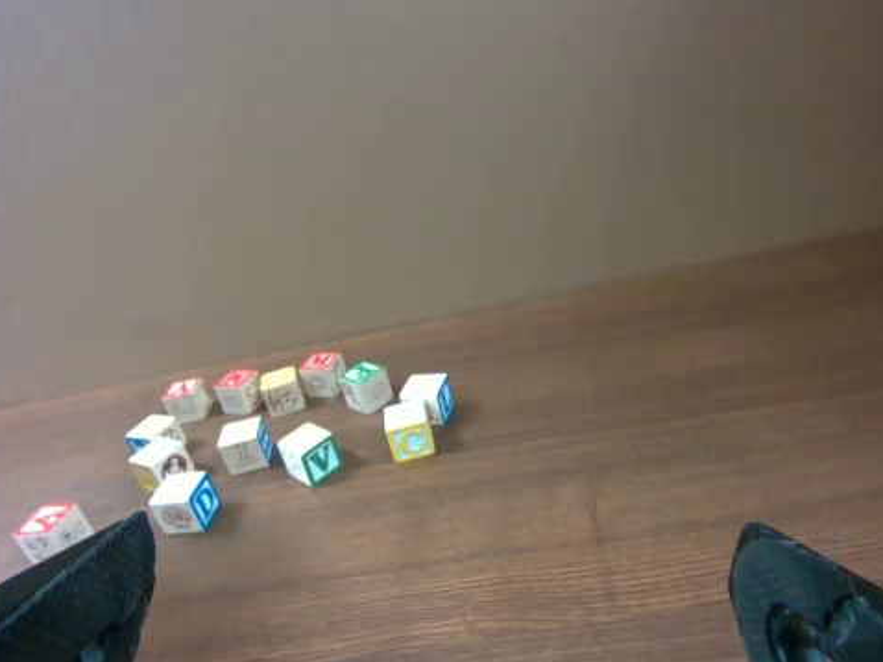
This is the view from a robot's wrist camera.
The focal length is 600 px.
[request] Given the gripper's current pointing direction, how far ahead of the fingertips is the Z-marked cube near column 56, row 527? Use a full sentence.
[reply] The Z-marked cube near column 56, row 527 lies ahead of the gripper tips, along the gripper axis, by 0.235 metres.
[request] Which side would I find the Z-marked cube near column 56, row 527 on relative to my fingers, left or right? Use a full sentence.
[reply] The Z-marked cube near column 56, row 527 lies to the gripper's left.
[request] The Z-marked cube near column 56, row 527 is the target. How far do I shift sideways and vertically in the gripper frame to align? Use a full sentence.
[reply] The in-plane displacement from the gripper axis to the Z-marked cube near column 56, row 527 amounts to 0.262 metres left and 0.215 metres down.
